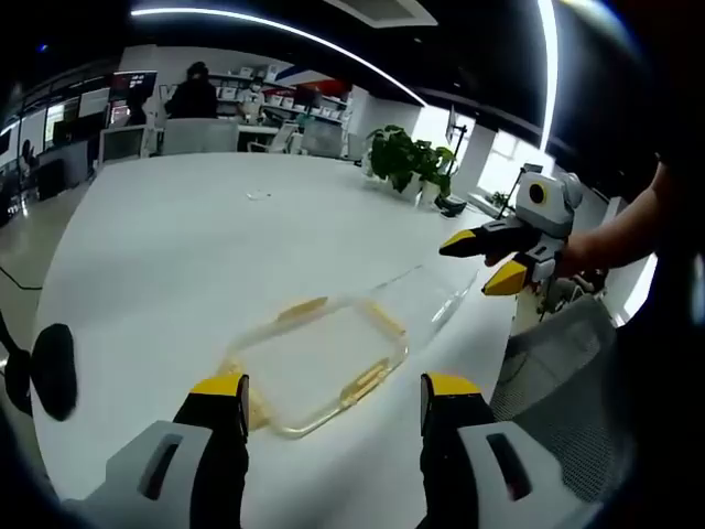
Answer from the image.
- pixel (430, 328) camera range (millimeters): 301
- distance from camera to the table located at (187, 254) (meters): 0.279
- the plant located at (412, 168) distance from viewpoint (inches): 31.2
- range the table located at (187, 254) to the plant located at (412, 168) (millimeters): 783
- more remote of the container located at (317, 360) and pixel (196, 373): container located at (317, 360)
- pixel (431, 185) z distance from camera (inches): 33.0
